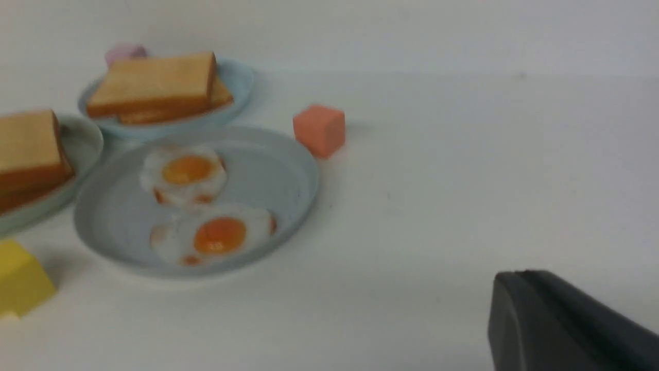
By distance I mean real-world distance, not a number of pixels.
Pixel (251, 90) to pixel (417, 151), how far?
about 20.1 cm
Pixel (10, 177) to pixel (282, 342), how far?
about 25.2 cm
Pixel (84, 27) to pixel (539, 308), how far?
about 65.6 cm
